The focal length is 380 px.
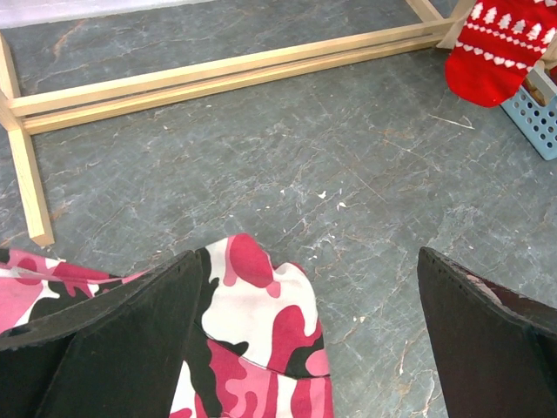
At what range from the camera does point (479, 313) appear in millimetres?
90

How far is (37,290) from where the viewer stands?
0.31 meters

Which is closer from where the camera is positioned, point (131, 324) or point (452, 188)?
point (131, 324)

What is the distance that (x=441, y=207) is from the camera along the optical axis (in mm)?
440

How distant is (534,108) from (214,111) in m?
0.43

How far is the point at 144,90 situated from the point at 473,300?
0.42 metres

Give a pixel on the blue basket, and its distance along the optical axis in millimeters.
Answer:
(556, 131), 469 millimeters

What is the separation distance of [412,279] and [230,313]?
0.646ft

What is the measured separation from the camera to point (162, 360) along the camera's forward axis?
0.371 ft

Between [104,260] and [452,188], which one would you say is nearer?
[104,260]

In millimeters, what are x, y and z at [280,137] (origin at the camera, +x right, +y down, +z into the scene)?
(4, -87, 462)

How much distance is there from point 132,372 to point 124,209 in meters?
0.33

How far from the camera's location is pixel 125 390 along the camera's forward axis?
0.09m

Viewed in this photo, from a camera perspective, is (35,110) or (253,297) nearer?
(253,297)

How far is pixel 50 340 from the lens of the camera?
7.0 cm

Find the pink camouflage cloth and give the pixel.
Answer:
[260,331]

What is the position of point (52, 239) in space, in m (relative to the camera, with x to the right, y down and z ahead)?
(-0.212, 0.029, 0.374)

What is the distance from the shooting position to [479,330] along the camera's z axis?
0.09 meters

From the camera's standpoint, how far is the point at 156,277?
115 mm
